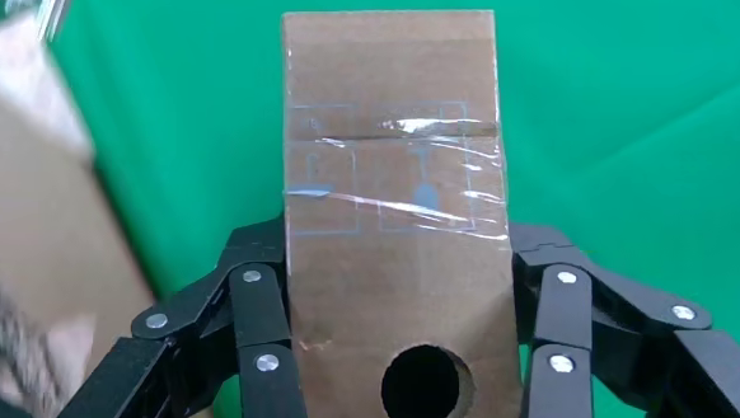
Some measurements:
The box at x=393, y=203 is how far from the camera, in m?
It's about 0.130 m away.
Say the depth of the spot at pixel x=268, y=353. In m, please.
0.099 m or so.
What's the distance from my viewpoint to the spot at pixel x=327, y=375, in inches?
Approximately 4.9 in.
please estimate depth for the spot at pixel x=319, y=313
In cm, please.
Roughly 12.6 cm from the viewpoint.
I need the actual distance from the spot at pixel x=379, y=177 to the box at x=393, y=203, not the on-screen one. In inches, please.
I'd say 0.3 in.
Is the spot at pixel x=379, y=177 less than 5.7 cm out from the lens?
No.
